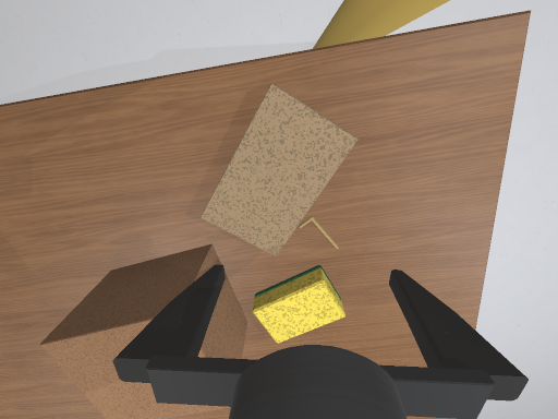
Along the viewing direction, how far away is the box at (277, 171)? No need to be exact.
23 cm

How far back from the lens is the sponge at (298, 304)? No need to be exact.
29 cm

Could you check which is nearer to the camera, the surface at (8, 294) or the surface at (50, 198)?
the surface at (50, 198)

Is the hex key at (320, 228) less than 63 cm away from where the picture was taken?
yes

